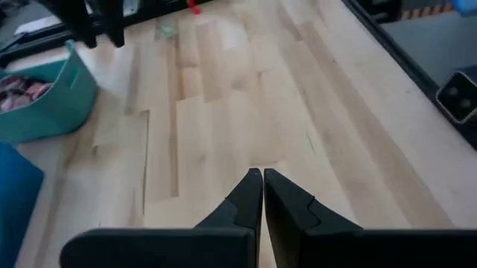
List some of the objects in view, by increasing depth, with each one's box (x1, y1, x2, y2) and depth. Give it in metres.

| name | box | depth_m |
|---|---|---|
| blue object | [0, 143, 43, 268] | 0.302 |
| teal plastic bin | [0, 41, 98, 143] | 0.349 |
| red object | [26, 83, 51, 100] | 0.406 |
| light green object | [159, 25, 177, 38] | 0.486 |

